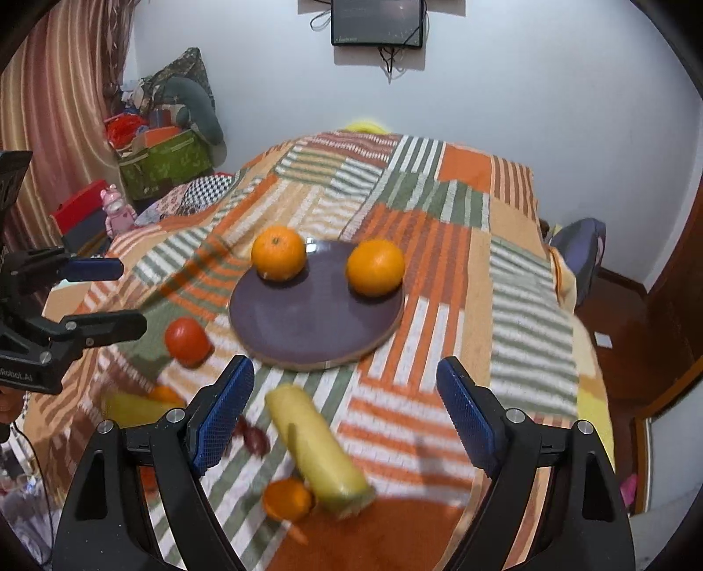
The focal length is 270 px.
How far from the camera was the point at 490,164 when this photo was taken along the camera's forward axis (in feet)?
1.643

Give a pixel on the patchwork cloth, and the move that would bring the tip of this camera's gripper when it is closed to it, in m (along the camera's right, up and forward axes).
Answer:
(439,219), offset (0.155, 0.153, 0.281)

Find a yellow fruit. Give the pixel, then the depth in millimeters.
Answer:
(320, 447), 161 millimeters

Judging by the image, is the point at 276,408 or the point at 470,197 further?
the point at 470,197

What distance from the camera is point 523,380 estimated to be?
0.213 m

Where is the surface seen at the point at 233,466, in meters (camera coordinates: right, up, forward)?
(-0.086, -0.138, 0.169)

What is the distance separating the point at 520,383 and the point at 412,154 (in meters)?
0.497

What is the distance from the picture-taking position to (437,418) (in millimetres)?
201

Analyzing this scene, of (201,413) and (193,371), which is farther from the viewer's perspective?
(193,371)

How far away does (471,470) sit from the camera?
15.9 centimetres

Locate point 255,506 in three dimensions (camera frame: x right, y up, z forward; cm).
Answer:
(-6.4, -15.7, 14.4)

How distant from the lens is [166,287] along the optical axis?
0.309 m

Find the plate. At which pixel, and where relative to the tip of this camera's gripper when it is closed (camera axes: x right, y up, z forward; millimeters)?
(307, 333), offset (-37, -6, 141)

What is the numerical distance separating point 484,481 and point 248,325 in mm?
267

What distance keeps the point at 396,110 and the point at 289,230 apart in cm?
110.1

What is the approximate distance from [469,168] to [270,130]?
47.06 inches

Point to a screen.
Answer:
(377, 22)

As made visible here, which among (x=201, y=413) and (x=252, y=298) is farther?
(x=252, y=298)

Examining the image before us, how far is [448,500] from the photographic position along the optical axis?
141 millimetres

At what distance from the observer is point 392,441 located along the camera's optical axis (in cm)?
18.7

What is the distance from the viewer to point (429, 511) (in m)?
0.137
